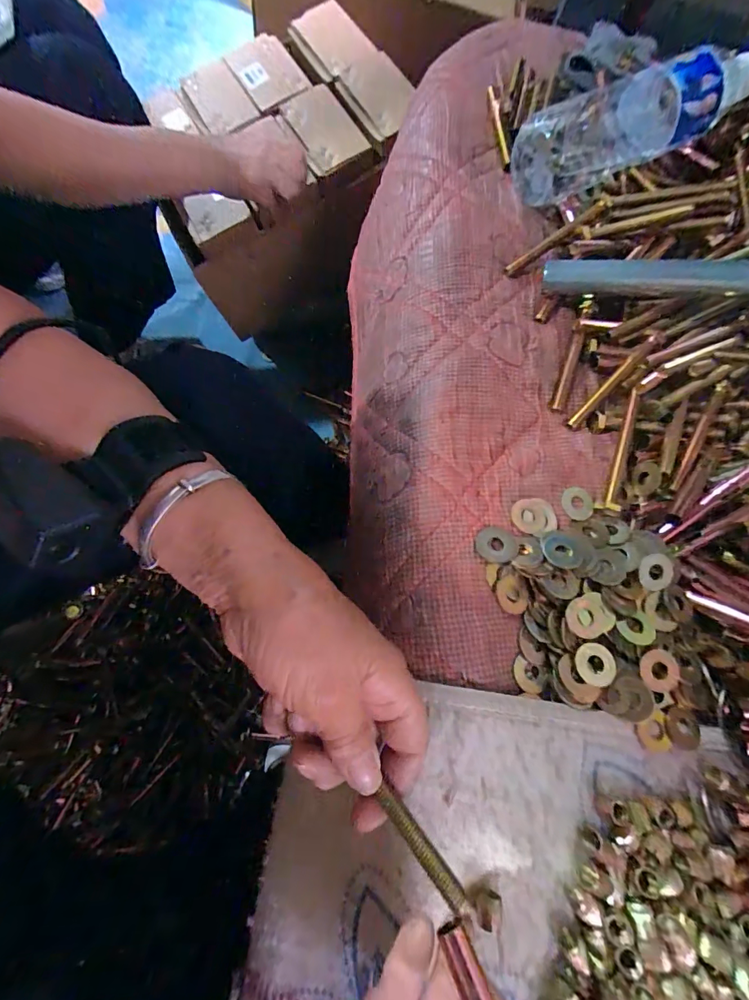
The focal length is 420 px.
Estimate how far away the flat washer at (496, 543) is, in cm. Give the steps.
Edges: (474, 545), (518, 545)
Physical span ≈ 2.9 cm
Span in the image = 518 - 474 = 44 px
Depth = focal length · physical span / span in the image = 420 · 2.9 / 44 = 27.7 cm
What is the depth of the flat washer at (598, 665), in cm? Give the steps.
Edges: (595, 642), (595, 687)
Physical span ≈ 2.7 cm
Span in the image = 687 - 642 = 45 px
Depth = focal length · physical span / span in the image = 420 · 2.7 / 45 = 25.2 cm
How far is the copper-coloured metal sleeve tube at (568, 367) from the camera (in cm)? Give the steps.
Edges: (579, 328), (556, 412)
Physical span ≈ 6.8 cm
Span in the image = √((579 - 556)² + (412 - 328)²) = 87 px
Depth = focal length · physical span / span in the image = 420 · 6.8 / 87 = 32.8 cm
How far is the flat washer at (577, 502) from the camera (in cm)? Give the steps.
Edges: (577, 487), (577, 522)
Physical span ≈ 2.5 cm
Span in the image = 522 - 487 = 35 px
Depth = focal length · physical span / span in the image = 420 · 2.5 / 35 = 30.0 cm
